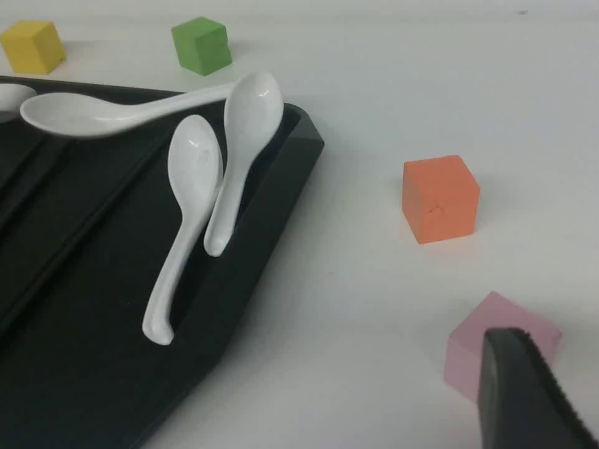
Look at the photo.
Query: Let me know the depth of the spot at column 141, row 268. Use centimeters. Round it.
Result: 32
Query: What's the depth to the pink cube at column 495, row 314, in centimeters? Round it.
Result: 24
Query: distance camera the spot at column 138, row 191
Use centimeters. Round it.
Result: 38
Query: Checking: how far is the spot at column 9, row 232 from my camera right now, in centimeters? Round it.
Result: 36
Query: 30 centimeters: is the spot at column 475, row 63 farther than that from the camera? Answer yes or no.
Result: yes
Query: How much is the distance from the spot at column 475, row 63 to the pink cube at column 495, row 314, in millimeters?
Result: 293
